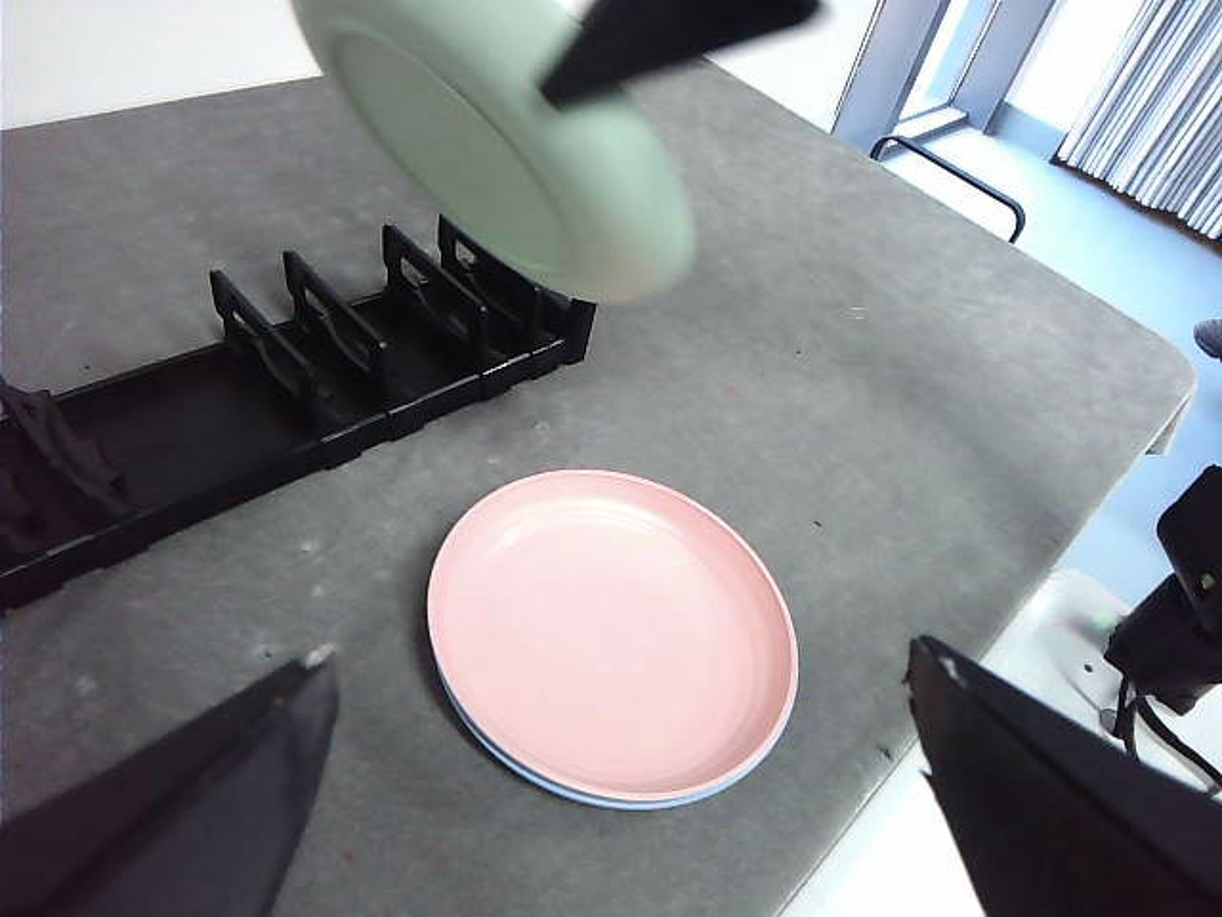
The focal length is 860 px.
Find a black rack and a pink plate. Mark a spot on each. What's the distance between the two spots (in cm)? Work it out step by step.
Black rack: pixel (111, 463), depth ~ 48.8 cm
Pink plate: pixel (613, 631), depth ~ 48.5 cm
Gap in the image plane ~ 29.6 cm
Depth gap = 48.8 - 48.5 = 0.3 cm
Distance = sqrt(gap in the image plane**2 + depth gap**2) = sqrt(29.6**2 + 0.3**2) = 29.6 cm
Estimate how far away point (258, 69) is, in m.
0.81
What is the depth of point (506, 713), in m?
0.43
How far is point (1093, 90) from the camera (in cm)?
326.9
